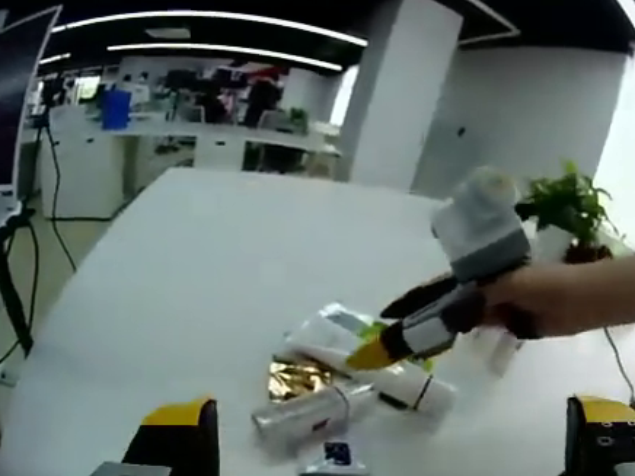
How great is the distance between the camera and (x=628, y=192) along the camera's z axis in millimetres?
1366

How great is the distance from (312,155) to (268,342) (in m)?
3.154

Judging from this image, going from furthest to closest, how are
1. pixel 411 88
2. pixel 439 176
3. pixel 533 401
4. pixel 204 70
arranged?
pixel 204 70 → pixel 439 176 → pixel 411 88 → pixel 533 401

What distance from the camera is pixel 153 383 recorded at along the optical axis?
246mm

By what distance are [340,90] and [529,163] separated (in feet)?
13.556

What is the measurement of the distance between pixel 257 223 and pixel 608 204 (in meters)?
2.441

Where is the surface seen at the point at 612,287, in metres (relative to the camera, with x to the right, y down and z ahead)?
(0.195, 0.028, 0.134)

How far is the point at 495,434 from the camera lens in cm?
23.0

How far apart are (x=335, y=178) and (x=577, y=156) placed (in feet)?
7.585

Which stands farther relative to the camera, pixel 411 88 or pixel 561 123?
pixel 411 88

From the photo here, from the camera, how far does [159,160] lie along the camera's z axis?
3836mm

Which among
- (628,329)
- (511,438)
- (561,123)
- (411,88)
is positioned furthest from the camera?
(411,88)

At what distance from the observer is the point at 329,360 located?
30.0 cm

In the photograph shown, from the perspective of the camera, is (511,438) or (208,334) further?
(208,334)

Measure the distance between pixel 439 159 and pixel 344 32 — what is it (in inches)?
104.21

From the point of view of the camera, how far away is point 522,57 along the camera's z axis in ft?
7.482

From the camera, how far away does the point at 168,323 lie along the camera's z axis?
0.330 m

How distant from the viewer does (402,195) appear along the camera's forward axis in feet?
4.109

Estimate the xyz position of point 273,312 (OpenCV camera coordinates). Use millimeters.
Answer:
(-59, 94, 390)

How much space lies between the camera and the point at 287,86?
5430 mm

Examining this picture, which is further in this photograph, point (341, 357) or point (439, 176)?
point (439, 176)

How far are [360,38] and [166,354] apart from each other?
5041 mm

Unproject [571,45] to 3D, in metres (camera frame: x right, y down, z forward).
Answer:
(2.175, -1.945, 1.718)
